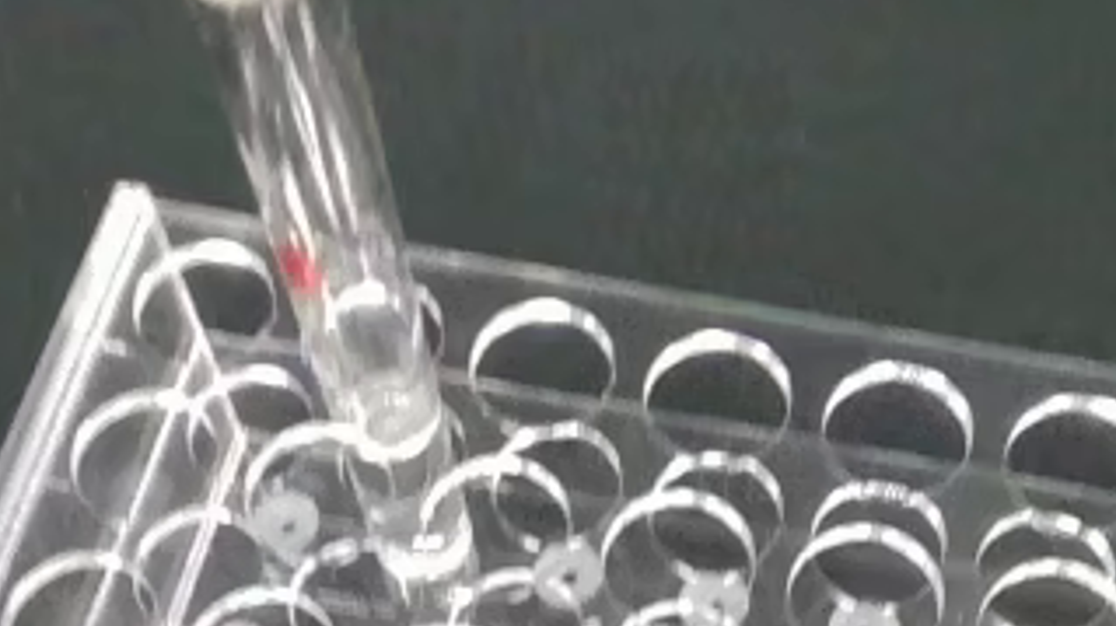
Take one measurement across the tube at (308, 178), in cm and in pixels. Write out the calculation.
Physical size: about 1.5 cm
Opposite edges: (253, 193), (382, 160)
Apparent size = sqrt((382 - 253)^2 + (193 - 160)^2) = 133 px
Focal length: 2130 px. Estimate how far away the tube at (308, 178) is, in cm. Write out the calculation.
Depth = focal length * physical size / apparent size = 2130 * 1.5 / 133 = 24.0 cm
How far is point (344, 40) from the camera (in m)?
0.232
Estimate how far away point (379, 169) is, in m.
0.253
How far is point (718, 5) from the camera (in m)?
0.403
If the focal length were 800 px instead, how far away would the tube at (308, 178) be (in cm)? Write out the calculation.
Depth = focal length * physical size / apparent size = 800 * 1.5 / 133 = 9.0 cm
